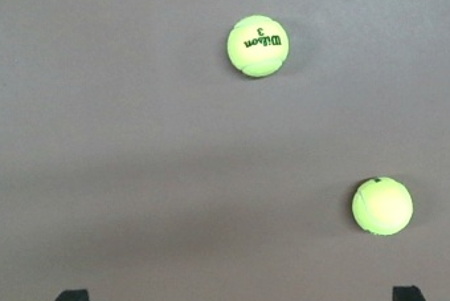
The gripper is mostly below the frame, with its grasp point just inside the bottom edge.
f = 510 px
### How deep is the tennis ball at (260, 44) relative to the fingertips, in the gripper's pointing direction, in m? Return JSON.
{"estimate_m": 0.400}

